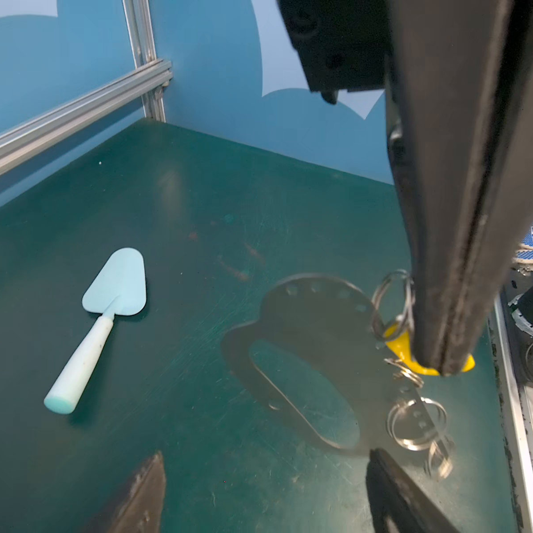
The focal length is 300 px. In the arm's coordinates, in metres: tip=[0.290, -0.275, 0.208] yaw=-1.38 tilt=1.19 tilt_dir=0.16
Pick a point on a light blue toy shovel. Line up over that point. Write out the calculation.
Light blue toy shovel: at (116, 295)
Spot straight below the gripper: below the picture
Error right in the picture ≈ -0.160 m
Error up in the picture ≈ 0.218 m
Picture right, in the arm's axes = (cos(yaw), sin(yaw)) = (cos(-1.38), sin(-1.38)) = (0.190, -0.982)
Picture up, in the arm's axes = (-sin(yaw), cos(yaw)) = (0.982, 0.190)
Move = error right × picture right + error up × picture up = -0.160 × (0.190, -0.982) + 0.218 × (0.982, 0.190) = (0.184, 0.199) m
Goal = tip + move = (0.290, -0.275) + (0.184, 0.199) = (0.474, -0.076) m
Length of the move = √(0.184² + 0.199²) = 0.271 m
Already lined up (within 0.02 m)? 0.271 ≥ 0.02, so no
